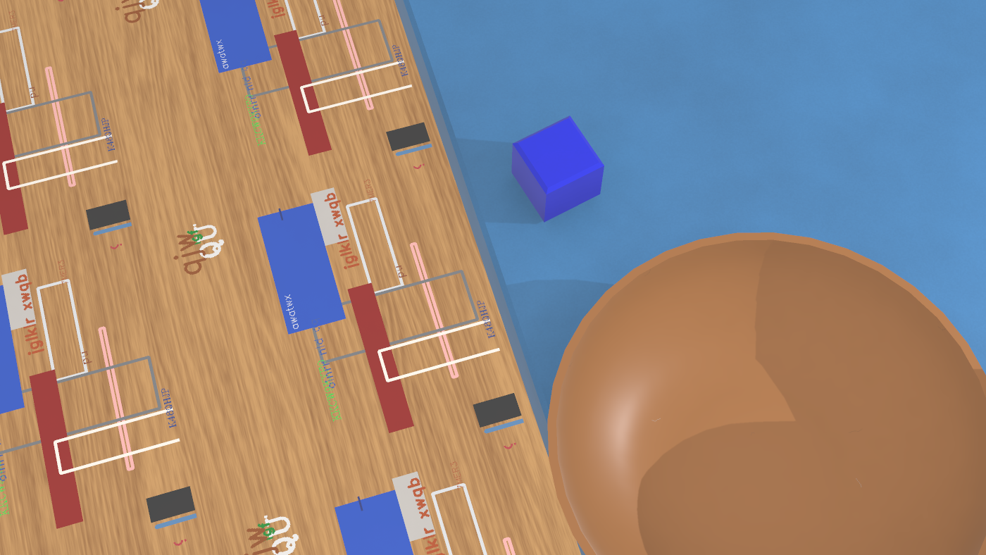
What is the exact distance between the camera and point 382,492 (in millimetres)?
1202

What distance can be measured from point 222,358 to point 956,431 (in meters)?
0.857

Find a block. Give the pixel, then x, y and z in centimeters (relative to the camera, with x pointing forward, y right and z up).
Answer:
(557, 168), at (53.6, 2.4, 4.1)

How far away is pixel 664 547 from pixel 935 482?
0.097 metres

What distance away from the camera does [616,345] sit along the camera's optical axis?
0.510m

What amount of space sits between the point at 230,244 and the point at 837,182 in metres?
0.828

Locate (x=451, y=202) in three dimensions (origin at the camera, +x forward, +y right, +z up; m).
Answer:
(1.320, -0.039, 0.069)

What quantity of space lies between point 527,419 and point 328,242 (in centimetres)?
24.8

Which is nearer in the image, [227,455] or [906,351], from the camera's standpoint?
[906,351]

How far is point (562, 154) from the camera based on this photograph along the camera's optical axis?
1.766 feet

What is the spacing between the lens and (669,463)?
509 mm

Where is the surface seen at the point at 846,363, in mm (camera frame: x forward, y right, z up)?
(520, 129, -31)

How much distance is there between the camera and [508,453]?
47.90 inches

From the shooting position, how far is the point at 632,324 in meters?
0.513

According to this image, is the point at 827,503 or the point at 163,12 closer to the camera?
the point at 827,503

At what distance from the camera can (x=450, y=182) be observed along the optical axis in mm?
1329

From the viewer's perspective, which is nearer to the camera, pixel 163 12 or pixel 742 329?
pixel 742 329

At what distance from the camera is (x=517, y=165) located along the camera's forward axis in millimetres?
550
